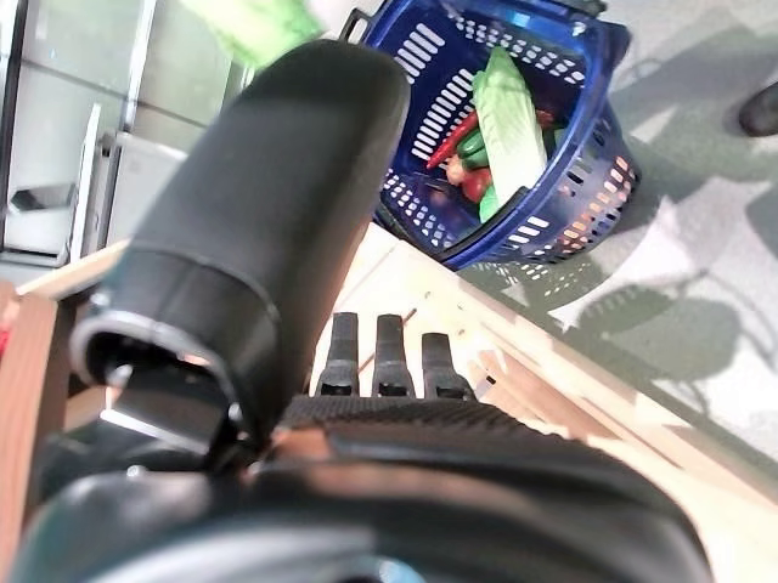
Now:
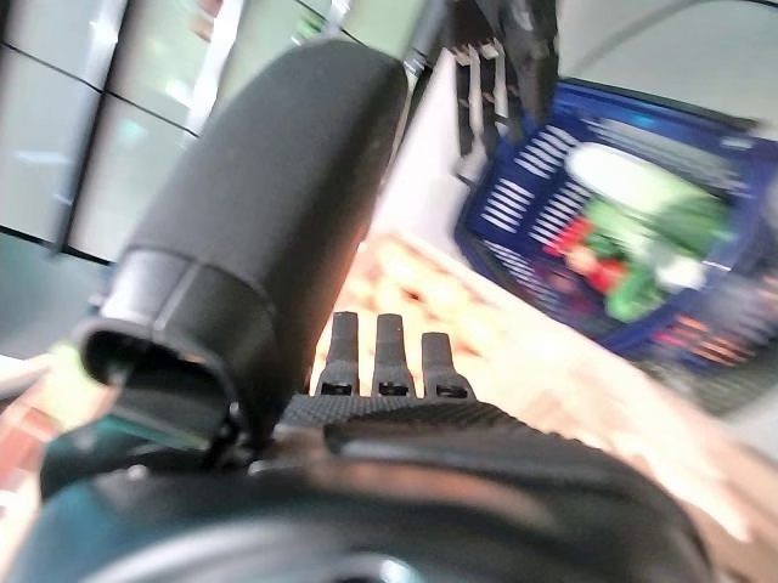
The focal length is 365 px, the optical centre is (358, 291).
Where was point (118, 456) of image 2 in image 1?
on the gripper
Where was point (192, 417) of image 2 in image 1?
on the gripper
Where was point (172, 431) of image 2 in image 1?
on the gripper
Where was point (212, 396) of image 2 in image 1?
on the gripper
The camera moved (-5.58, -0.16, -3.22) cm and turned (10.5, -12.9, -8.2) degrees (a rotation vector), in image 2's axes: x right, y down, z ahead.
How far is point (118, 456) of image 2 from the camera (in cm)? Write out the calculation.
Match in image 1: it moves with the camera, so can't triangulate
Depth by eye ≈ 5.1 cm
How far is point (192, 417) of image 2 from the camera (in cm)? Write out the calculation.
Match in image 1: it moves with the camera, so can't triangulate
Depth by eye ≈ 5.3 cm
